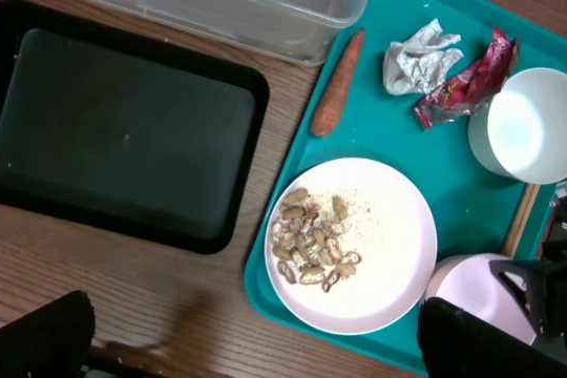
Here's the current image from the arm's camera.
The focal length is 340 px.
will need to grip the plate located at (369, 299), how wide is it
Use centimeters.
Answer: 18.7 cm
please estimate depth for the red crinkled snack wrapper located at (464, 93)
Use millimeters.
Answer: 370 mm
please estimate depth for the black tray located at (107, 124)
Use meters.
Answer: 0.350 m
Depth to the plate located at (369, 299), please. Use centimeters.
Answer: 37.4 cm
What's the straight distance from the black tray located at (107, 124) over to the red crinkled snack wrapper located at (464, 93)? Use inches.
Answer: 15.1 in
